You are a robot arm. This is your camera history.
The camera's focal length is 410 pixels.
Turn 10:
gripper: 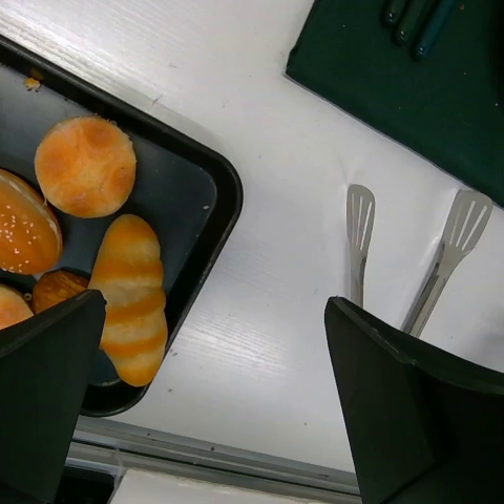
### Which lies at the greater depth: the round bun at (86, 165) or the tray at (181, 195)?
The tray.

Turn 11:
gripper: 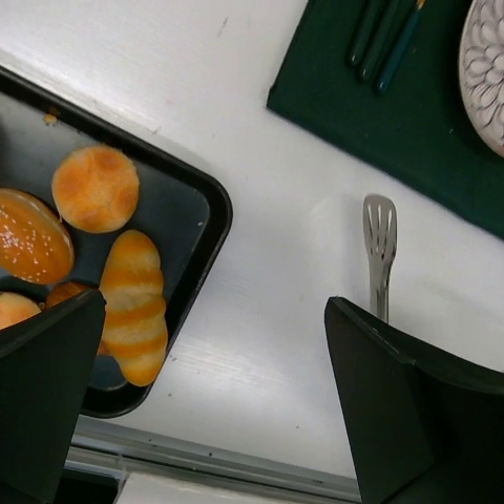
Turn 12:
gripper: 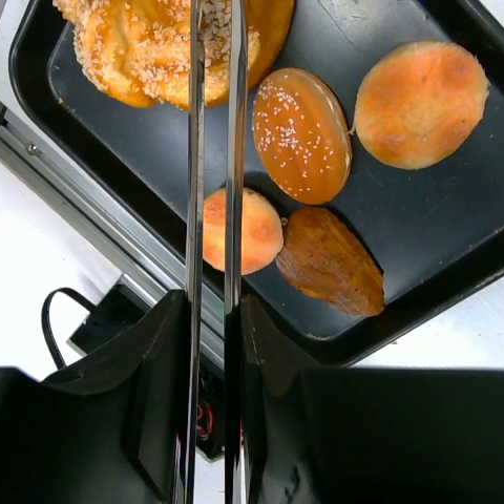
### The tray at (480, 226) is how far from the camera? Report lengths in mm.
266 mm.

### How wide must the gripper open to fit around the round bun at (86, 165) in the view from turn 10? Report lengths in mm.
65 mm.

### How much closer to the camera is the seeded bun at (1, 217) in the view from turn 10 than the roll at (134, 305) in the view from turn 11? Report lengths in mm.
75 mm.

